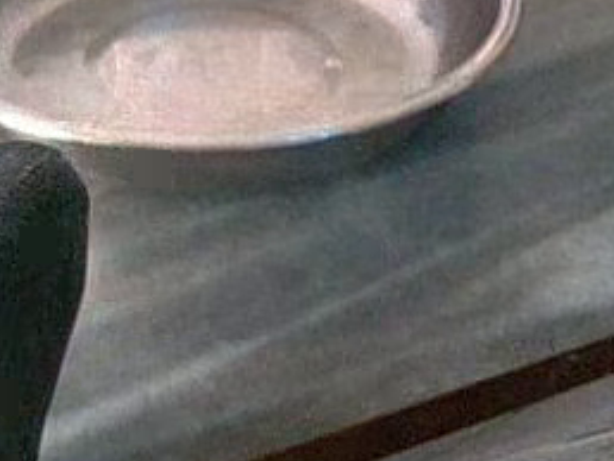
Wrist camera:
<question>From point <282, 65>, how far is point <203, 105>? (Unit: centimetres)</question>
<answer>Straight line: 2.7 centimetres.</answer>
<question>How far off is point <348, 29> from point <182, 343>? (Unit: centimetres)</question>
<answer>Best guess: 12.1 centimetres.</answer>
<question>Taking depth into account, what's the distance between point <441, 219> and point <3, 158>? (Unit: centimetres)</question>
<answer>Close to 13.6 centimetres.</answer>
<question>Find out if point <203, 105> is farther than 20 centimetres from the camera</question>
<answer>yes</answer>
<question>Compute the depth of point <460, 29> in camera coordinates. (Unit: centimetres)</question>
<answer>Looks like 25.9 centimetres.</answer>
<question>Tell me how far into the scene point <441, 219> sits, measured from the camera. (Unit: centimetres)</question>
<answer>21.7 centimetres, roughly.</answer>
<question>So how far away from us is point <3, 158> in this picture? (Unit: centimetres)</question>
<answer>It's roughly 9.5 centimetres from the lens.</answer>
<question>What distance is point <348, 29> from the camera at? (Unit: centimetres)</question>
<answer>Approximately 27.2 centimetres.</answer>
